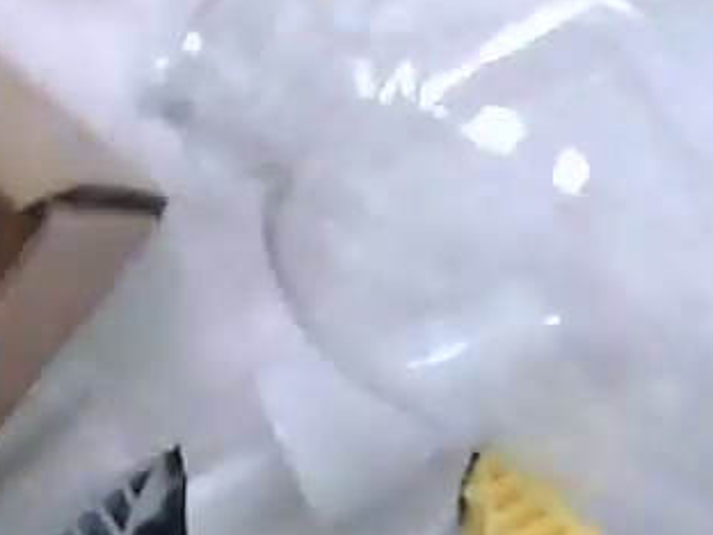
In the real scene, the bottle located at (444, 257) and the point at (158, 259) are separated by 4cm, point to point.
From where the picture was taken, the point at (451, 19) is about 15cm away.
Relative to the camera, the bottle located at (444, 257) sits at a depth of 15cm.
